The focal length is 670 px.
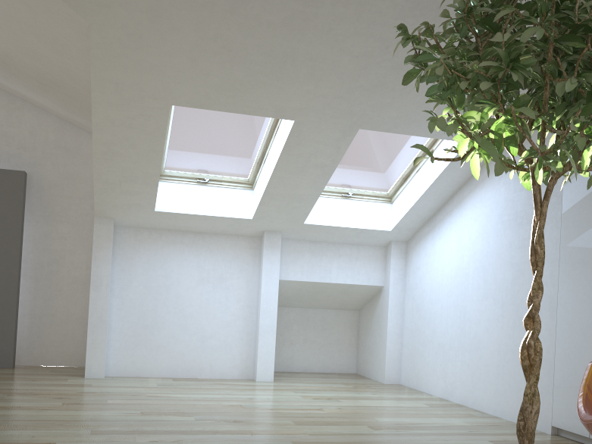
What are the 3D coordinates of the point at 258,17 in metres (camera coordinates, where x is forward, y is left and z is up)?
(4.78, 0.26, 1.40)

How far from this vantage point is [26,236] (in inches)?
315

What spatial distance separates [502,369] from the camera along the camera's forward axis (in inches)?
233

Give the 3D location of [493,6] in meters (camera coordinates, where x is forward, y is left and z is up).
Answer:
(1.77, -0.51, 0.55)

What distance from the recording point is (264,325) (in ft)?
24.9

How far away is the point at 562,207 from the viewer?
17.6 ft

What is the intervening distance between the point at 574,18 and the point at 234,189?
5.99 m

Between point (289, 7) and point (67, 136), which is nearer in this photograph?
point (289, 7)

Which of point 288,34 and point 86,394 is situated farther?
point 86,394

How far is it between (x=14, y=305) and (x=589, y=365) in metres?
6.21

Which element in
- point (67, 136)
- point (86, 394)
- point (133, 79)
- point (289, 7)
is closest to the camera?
point (289, 7)

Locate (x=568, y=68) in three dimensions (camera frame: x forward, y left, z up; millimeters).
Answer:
(1701, -677, 379)

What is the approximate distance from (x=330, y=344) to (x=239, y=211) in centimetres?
248

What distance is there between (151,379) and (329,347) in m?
2.58

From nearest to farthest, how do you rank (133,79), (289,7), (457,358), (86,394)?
(289,7) < (133,79) < (86,394) < (457,358)

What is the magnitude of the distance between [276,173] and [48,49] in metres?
2.25

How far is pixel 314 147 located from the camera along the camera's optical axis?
6.23 metres

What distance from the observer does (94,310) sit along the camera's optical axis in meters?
7.14

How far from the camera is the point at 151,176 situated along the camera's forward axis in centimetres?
657

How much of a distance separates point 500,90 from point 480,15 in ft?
1.19

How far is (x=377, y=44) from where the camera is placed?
5057 millimetres

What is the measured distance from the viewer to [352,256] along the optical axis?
811 centimetres

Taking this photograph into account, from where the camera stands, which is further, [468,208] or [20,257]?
[20,257]
